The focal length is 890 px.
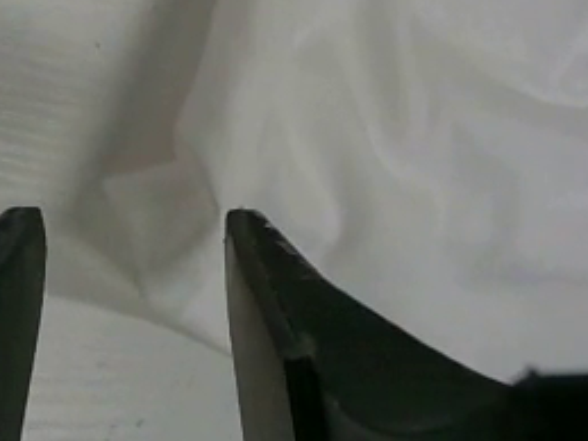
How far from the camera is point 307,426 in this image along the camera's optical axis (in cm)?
7.2

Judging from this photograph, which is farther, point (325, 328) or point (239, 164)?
point (239, 164)

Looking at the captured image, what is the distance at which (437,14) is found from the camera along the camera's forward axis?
242 millimetres

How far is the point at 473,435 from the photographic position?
43 millimetres

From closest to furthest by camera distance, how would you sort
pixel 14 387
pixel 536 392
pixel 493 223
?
pixel 536 392 → pixel 14 387 → pixel 493 223

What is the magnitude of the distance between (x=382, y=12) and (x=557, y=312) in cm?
15.0

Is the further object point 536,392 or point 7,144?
point 7,144

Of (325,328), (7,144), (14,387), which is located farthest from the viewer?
(7,144)

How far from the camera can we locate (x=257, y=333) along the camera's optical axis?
0.100m

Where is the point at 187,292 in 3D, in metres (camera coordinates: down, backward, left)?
(0.016, -0.203, 0.025)

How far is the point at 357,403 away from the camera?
7.1 centimetres

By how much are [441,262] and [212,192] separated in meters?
0.095

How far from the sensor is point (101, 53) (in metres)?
0.171

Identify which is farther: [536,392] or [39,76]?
[39,76]

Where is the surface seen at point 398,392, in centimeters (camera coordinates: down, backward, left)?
(1.4, -7.6, -0.8)

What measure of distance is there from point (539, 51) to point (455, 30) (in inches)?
1.73

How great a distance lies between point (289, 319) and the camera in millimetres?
96

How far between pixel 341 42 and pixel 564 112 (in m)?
0.112

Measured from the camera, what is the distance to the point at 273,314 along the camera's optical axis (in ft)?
0.319

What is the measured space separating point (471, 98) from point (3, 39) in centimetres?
14.9

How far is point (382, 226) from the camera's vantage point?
24.8 cm

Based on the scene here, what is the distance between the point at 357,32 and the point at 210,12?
48mm

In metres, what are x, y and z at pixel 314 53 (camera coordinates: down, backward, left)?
(-0.040, -0.213, -0.005)
